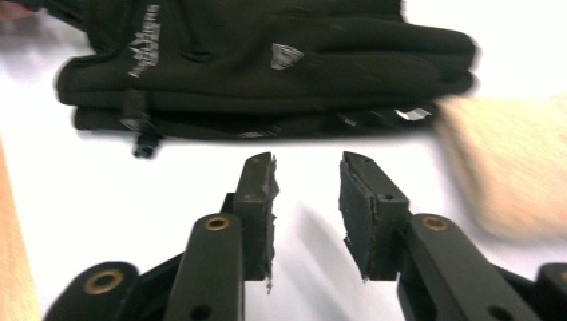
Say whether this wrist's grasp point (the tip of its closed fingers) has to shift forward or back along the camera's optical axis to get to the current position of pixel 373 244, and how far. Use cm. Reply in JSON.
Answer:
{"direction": "back", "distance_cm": 3.8}

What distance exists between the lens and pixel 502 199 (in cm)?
11.5

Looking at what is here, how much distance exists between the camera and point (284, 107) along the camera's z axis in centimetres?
14.9

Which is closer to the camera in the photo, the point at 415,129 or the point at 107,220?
the point at 107,220

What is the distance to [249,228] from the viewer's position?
7.3 cm

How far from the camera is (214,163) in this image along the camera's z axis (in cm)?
15.3

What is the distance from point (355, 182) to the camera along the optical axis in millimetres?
85

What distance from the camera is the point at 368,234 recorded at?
0.248 feet

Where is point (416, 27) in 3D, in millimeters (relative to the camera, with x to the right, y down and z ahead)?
(67, -67, 145)

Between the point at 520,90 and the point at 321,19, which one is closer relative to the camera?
the point at 321,19

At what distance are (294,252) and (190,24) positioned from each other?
0.429 ft

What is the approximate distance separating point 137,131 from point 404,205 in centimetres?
14.2

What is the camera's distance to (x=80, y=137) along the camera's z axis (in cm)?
16.3

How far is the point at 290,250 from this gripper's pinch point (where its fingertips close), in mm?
37

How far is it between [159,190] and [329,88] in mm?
99

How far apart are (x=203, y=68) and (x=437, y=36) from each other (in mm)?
120

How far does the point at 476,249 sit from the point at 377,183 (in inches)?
1.07

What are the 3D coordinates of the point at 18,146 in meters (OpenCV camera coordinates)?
(-0.147, -0.008, 0.160)

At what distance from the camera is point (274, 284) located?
121mm

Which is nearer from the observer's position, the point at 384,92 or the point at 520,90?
the point at 384,92

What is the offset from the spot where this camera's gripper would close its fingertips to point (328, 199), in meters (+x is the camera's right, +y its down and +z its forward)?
(0.013, 0.012, 0.026)

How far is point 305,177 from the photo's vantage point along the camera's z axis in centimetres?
14.6

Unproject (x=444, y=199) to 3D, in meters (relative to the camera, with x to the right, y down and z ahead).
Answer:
(0.076, 0.019, 0.136)

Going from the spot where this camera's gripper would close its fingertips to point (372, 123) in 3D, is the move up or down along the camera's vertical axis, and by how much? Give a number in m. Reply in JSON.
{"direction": "up", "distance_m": 0.025}

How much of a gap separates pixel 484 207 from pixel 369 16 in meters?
0.112
